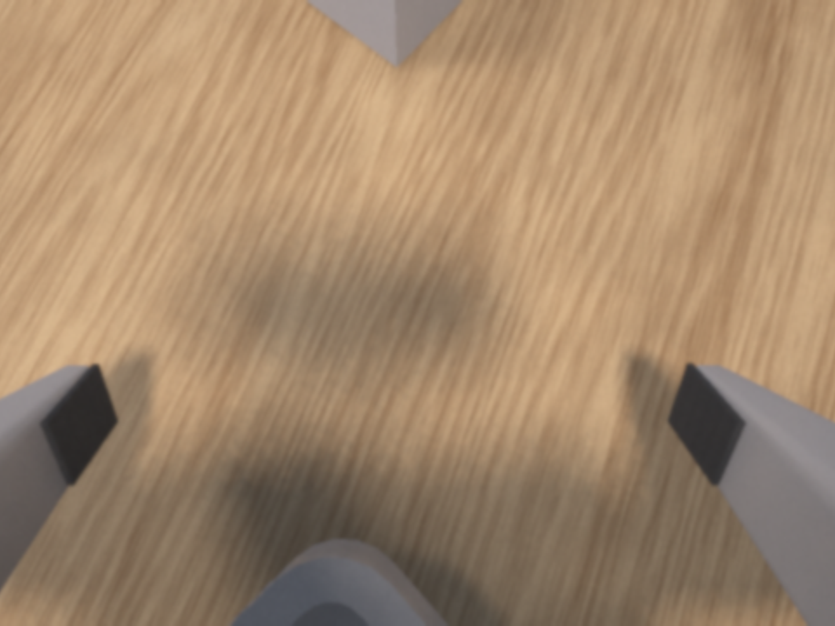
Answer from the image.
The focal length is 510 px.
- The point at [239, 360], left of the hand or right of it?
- Left.
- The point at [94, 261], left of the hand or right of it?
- Left.
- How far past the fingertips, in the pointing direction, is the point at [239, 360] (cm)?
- ~1.9 cm.
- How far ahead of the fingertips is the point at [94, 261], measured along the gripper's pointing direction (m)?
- ~0.034 m.
